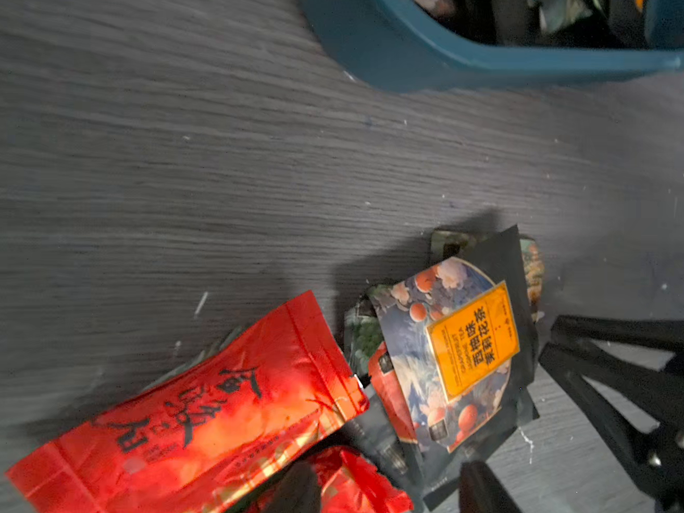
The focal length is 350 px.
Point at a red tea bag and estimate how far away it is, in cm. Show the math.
Location: (128, 483)
Edges: (159, 384), (242, 496)
Apparent size = √((242 − 159)² + (496 − 384)²) = 139 px
Real size ≈ 4.8 cm
Distance = focal length × real size / apparent size = 350 × 4.8 / 139 = 12.1 cm
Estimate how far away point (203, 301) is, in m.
0.135
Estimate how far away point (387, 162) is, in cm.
16.0
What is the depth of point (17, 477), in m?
0.105
